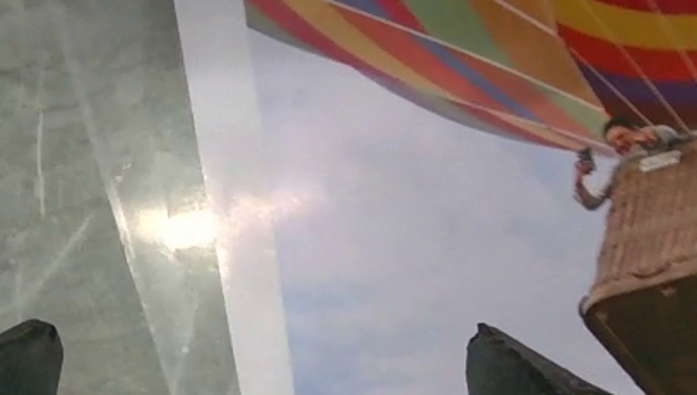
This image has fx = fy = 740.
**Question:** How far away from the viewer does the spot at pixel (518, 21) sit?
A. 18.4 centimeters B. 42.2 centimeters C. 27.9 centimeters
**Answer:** A

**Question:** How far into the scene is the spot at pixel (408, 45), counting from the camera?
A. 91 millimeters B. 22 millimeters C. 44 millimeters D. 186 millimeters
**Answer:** D

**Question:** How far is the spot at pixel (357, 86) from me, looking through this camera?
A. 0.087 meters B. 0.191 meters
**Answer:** B

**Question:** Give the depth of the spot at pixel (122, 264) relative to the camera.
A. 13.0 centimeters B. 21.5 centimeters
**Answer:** B

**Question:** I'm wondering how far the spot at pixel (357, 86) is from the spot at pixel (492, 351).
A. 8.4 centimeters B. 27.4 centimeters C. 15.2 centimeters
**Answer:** A

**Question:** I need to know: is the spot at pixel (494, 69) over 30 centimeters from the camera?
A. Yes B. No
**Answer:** B

